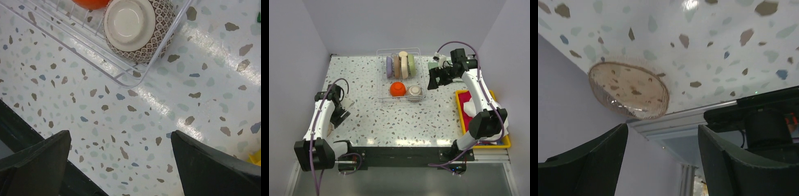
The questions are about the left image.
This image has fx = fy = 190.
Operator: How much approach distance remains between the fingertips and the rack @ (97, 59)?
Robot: around 227 mm
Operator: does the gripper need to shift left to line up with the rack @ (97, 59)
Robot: yes
